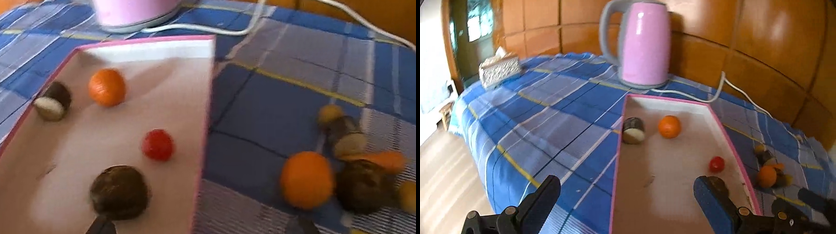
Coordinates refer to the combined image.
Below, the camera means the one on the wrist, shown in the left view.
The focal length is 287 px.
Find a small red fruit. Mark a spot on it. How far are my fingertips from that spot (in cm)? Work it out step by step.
Where the fingertips would meet: at (204, 221), depth ≈ 12.9 cm
Small red fruit: at (158, 144), depth ≈ 21.3 cm
Forward = object depth - fingertip depth = 21.3 - 12.9 = 8.4 cm
Right of the fingertips ≈ -3.3 cm
Down from the fingertips ≈ -3.5 cm
Straight-line distance = √(forward² + right² + down²) = √(8.4² + (-3.3)² + (-3.5)²) = 9.7 cm
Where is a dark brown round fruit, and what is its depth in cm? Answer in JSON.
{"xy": [120, 192], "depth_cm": 18.0}
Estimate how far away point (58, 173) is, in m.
0.226
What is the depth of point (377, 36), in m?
0.343
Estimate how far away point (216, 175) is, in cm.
21.9
